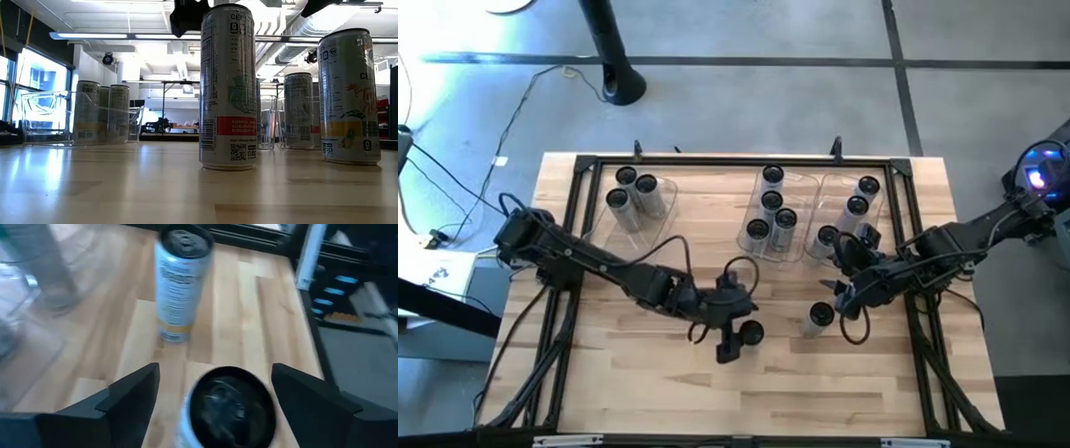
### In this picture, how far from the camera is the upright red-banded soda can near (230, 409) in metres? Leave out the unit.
0.118

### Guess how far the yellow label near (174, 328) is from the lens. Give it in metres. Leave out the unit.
0.276

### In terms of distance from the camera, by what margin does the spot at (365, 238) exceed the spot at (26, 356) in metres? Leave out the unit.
0.261

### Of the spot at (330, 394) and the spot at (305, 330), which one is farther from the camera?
spot at (305, 330)

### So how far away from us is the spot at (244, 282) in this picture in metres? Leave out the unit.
0.410

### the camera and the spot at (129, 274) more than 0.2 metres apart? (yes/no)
yes

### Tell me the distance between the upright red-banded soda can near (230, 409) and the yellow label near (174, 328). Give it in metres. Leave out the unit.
0.175

